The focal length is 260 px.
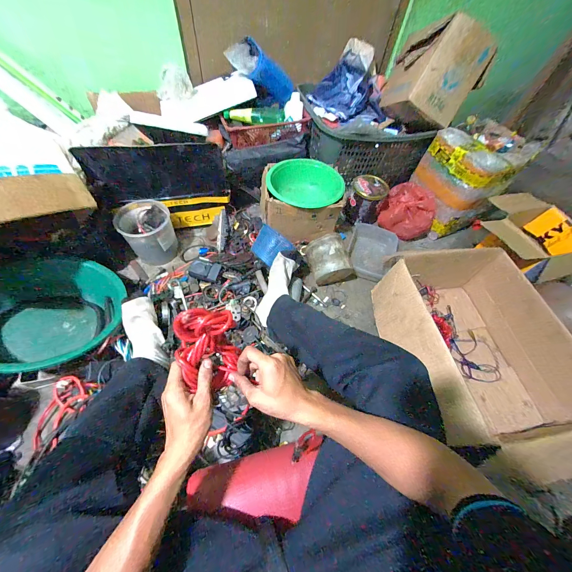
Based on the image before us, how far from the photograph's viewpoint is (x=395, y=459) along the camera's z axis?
34.7 centimetres

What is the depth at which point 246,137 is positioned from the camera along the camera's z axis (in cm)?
97.9

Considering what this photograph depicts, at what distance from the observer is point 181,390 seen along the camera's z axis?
0.35 m

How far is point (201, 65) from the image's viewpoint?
3.169 feet

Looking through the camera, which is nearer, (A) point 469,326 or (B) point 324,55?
(A) point 469,326

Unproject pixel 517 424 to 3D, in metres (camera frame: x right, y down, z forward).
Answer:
(0.636, 0.381, 0.710)

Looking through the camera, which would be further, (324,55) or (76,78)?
(324,55)

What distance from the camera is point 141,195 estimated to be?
2.891 feet

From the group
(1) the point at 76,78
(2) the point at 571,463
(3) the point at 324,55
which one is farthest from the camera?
(3) the point at 324,55

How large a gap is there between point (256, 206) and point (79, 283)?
68.8 centimetres

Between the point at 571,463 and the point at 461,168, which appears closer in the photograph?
the point at 571,463

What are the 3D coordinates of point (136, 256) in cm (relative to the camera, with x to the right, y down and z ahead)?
(-54.8, -10.7, 94.1)

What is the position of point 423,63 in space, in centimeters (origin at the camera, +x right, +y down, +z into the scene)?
(46.2, -74.8, 86.8)

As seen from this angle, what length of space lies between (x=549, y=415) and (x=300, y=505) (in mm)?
759

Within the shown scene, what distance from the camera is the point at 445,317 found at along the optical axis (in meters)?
0.83

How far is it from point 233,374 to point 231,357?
0.03 metres

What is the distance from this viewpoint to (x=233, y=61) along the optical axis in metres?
0.85

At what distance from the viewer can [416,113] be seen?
0.95 meters

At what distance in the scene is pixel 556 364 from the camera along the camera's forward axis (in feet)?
2.26

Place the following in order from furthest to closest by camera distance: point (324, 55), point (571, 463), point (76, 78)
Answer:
1. point (324, 55)
2. point (76, 78)
3. point (571, 463)

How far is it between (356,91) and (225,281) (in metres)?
0.95

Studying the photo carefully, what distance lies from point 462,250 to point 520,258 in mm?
180

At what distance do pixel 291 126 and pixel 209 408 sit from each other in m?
1.01
